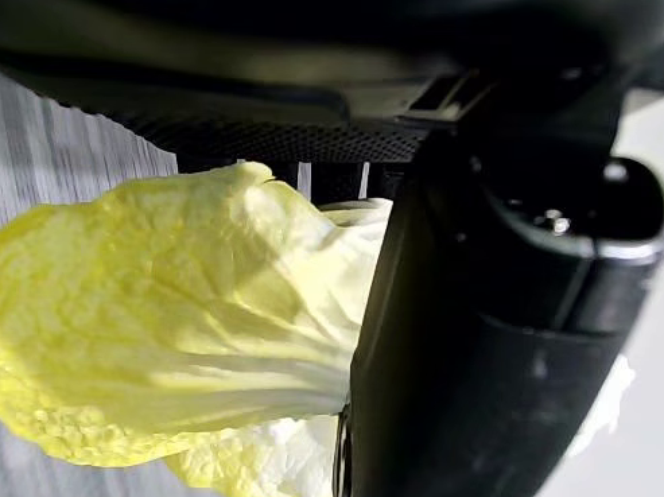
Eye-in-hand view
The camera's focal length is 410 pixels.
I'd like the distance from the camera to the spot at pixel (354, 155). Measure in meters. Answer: 0.088 meters
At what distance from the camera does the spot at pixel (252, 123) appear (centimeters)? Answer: 7.5 centimeters
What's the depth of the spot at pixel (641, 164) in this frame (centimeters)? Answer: 5.3 centimeters
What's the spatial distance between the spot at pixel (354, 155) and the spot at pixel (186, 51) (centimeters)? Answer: 4.7 centimeters
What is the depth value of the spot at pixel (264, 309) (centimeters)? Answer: 9.3 centimeters
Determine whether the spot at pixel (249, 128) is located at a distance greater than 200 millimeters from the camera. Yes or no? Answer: no
